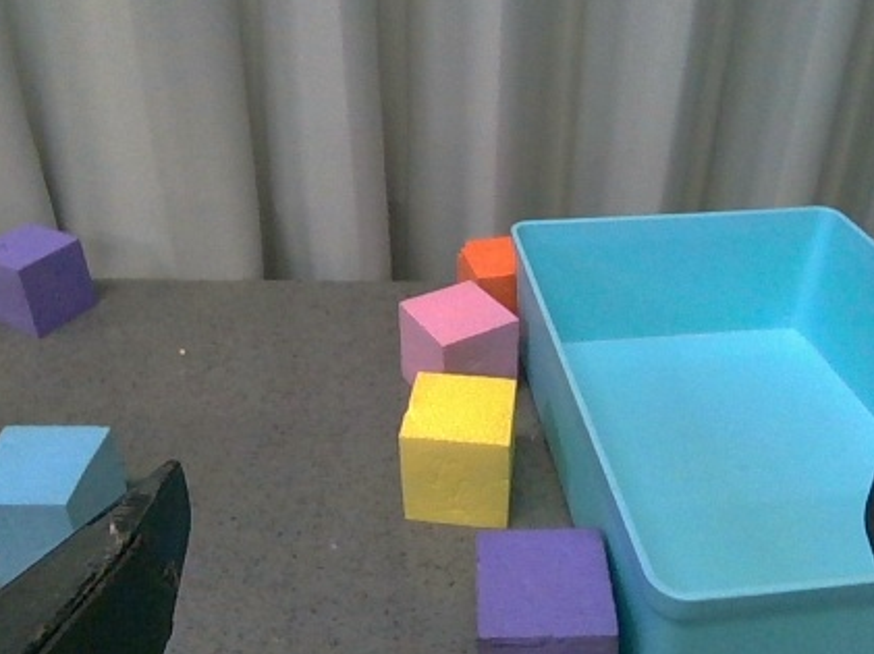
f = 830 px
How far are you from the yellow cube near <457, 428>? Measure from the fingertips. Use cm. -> 34.2 centimetres
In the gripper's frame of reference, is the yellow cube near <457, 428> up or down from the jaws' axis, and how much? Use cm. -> 21.0 centimetres down
